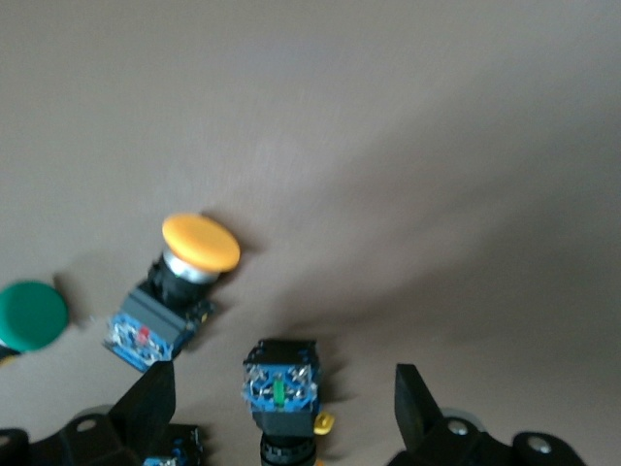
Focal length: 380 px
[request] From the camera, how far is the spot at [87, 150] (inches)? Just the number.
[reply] 8.1
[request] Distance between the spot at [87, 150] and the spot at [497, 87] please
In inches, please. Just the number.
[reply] 8.4
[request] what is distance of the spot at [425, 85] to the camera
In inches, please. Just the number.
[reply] 6.9
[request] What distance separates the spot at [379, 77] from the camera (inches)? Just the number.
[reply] 7.0
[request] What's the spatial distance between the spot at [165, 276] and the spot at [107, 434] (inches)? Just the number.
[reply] 3.3
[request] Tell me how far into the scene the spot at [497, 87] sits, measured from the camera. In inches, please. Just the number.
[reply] 6.7
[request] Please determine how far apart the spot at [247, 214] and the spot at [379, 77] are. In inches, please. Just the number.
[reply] 3.7
